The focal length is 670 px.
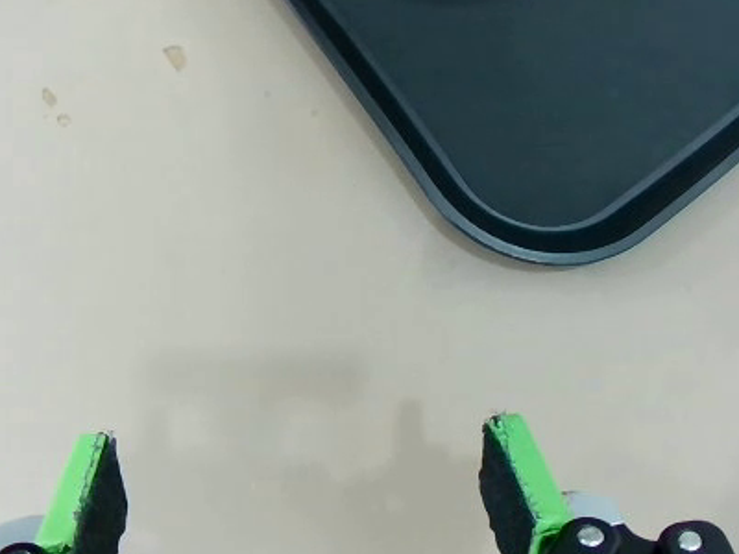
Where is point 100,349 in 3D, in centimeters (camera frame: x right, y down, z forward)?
(-10.6, 2.9, 24.9)

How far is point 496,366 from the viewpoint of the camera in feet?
0.805

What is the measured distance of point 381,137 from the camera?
0.830 ft

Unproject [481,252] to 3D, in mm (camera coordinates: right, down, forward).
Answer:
(42, -9, 249)

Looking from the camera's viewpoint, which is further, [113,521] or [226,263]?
[226,263]

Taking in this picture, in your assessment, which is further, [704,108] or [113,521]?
[704,108]

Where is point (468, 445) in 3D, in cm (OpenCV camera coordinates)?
(3.7, 6.3, 24.3)

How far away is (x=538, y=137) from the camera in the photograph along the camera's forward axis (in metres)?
0.248

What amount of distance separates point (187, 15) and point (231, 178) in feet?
0.246

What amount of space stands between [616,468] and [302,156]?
0.563 ft

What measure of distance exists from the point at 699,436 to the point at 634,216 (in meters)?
0.092

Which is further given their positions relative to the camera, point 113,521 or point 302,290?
point 302,290

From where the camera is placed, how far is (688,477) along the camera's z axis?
24.0 centimetres

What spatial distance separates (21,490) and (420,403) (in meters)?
0.170

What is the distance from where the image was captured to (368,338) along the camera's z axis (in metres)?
0.247

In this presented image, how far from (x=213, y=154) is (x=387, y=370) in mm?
107

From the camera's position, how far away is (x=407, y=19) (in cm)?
25.3

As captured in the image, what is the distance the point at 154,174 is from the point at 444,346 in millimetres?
131

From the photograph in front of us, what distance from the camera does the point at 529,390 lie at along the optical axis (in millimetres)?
245

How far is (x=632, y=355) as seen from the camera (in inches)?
9.63

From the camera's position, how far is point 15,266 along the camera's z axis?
9.92 inches
